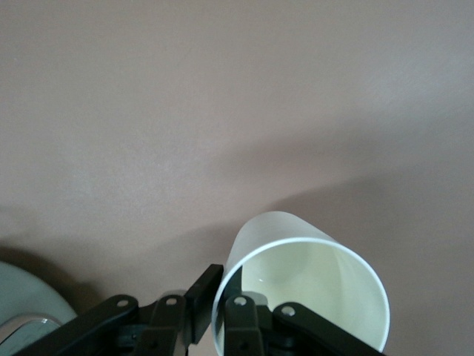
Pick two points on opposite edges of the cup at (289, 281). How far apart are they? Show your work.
Physical size ≈ 7.7 cm
Endpoints: (221, 284), (380, 279)
Size in pixels = √((380 - 221)² + (284 - 279)²) = 159 px
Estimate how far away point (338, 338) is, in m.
0.094
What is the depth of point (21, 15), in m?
0.265
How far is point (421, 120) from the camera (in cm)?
26.7
